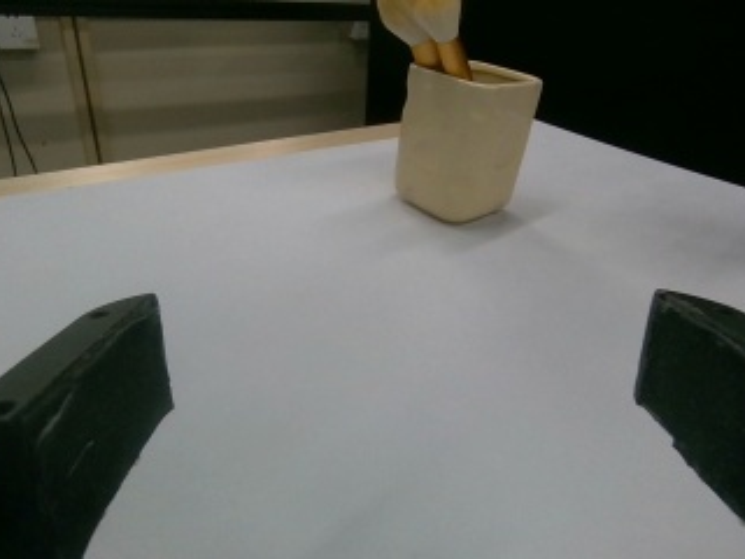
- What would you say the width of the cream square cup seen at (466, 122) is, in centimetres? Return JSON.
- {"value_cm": 9.8}
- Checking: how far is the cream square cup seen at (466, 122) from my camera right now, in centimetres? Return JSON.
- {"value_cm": 35.5}
